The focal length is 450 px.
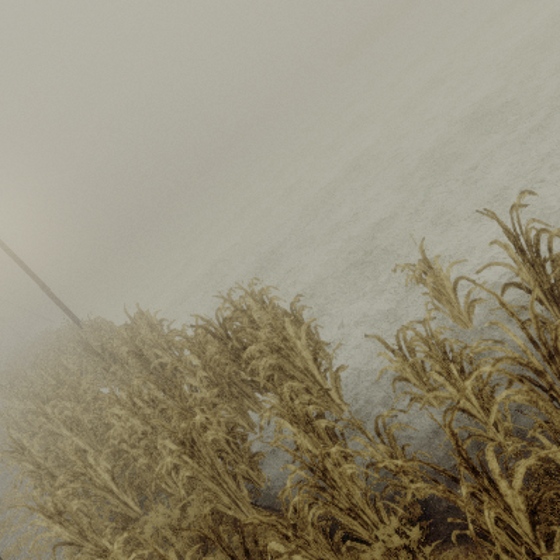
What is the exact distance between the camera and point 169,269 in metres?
28.7

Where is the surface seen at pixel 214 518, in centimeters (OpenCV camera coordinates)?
(-86, 312, 568)

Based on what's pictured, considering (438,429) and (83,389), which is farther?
(83,389)

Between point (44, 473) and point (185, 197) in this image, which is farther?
point (185, 197)

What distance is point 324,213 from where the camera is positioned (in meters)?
14.7

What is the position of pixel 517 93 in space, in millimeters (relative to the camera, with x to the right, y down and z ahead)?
(5958, -4659, 11756)

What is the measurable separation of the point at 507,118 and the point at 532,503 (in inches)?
407

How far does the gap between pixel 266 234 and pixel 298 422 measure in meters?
13.4

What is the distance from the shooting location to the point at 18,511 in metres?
11.2

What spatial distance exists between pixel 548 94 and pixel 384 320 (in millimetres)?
6981

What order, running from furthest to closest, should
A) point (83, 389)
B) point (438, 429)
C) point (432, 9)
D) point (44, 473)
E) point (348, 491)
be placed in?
point (432, 9) → point (83, 389) → point (44, 473) → point (438, 429) → point (348, 491)

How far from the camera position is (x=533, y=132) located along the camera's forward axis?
9.39 meters

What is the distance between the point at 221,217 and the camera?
31321 millimetres

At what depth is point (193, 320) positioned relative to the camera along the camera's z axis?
15.1 metres

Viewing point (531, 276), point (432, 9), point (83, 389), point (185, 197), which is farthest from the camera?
point (185, 197)

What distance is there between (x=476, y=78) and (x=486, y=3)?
48.6 ft

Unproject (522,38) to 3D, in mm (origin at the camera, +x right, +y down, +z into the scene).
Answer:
(7909, -7832, 15354)

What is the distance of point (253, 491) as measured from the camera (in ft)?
20.2

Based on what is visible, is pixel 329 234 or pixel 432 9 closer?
pixel 329 234
